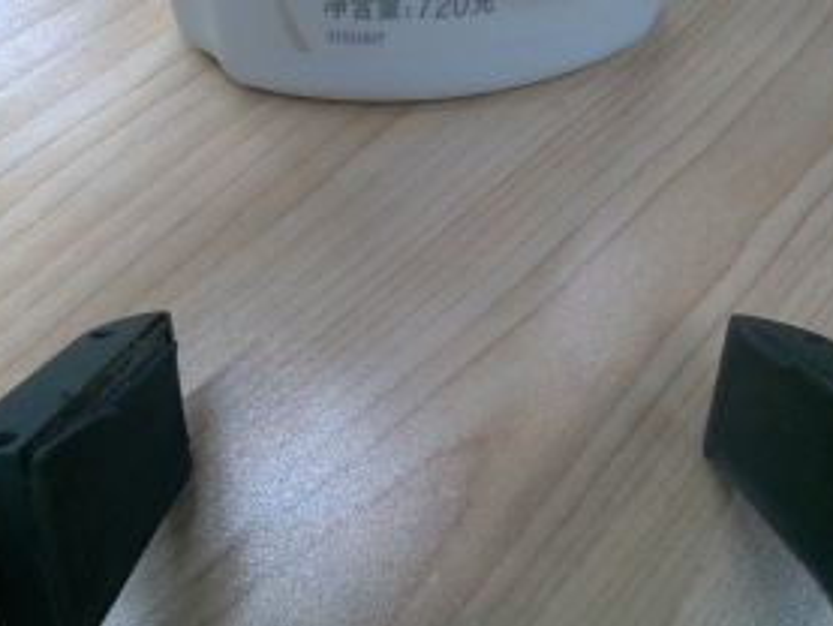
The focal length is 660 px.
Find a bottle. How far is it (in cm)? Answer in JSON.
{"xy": [320, 49], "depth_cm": 11.9}
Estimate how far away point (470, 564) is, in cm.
9.5
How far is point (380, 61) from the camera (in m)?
0.121
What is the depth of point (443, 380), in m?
0.107
